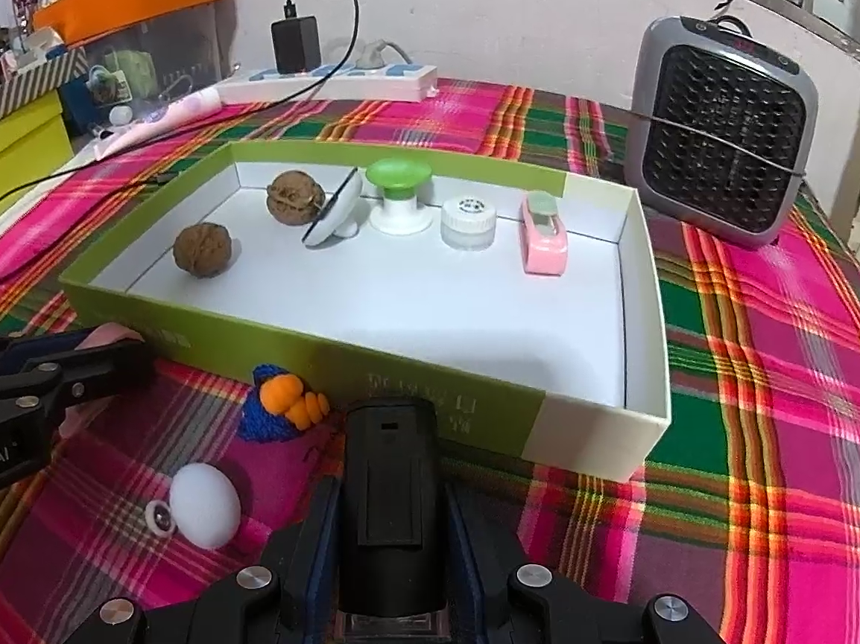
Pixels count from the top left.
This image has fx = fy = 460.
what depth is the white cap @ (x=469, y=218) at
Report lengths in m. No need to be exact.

0.20 m

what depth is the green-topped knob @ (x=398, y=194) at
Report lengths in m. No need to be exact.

0.21 m

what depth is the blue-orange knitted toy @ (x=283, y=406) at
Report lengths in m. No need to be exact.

0.14 m

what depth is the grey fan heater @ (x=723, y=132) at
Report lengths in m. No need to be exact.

0.18 m

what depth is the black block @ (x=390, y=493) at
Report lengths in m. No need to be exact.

0.11 m

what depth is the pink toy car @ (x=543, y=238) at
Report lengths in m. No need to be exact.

0.19 m

